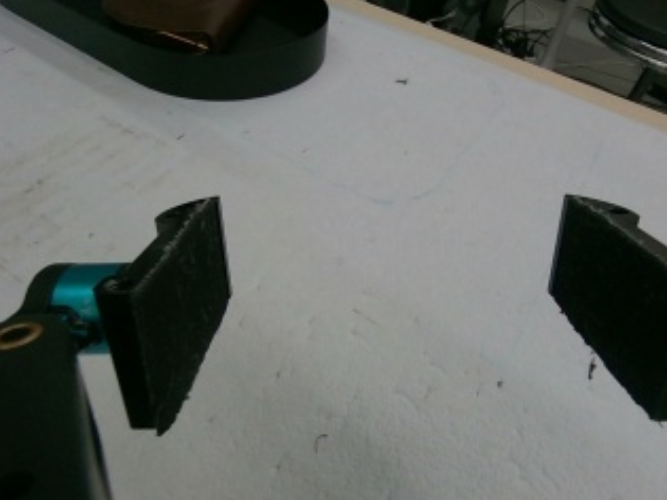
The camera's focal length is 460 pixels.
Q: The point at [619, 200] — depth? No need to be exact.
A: 0.26 m
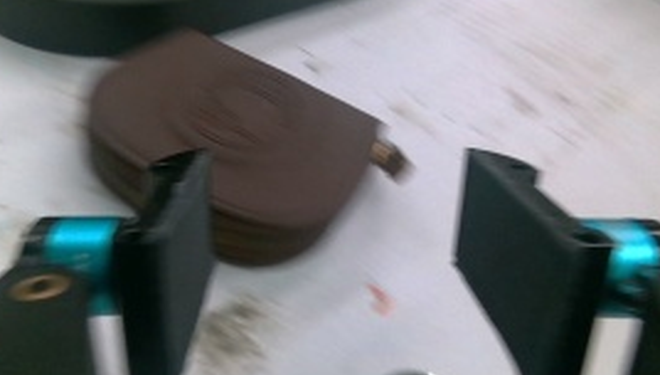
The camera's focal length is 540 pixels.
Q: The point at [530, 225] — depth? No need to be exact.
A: 0.09 m
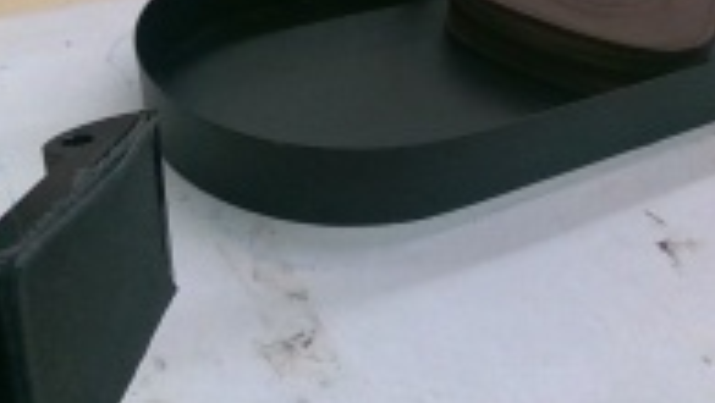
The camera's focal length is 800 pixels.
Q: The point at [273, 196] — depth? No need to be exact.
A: 0.25 m
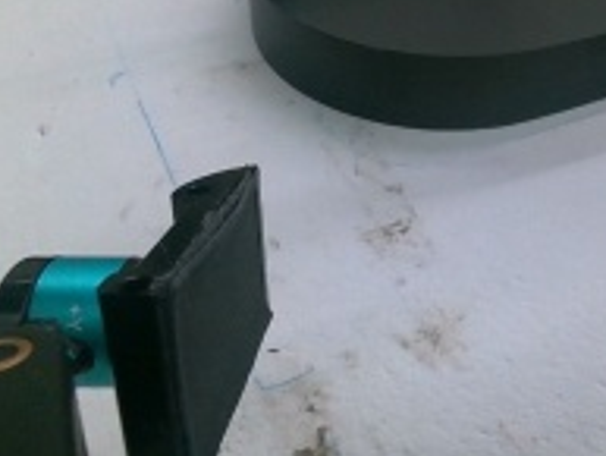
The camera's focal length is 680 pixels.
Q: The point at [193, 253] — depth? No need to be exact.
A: 0.08 m
